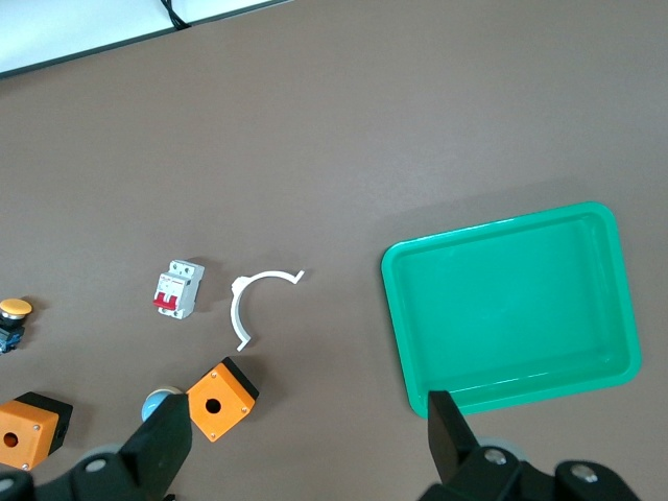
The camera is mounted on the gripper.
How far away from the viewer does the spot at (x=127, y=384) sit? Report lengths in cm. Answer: Approximately 63.4 cm.
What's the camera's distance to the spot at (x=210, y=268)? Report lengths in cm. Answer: Approximately 61.7 cm.
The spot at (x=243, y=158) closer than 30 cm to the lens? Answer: No.
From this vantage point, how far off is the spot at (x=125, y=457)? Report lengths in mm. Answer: Approximately 112 mm.
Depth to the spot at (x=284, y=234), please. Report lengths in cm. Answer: Approximately 60.9 cm.
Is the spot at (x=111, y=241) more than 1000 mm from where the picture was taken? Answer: No.
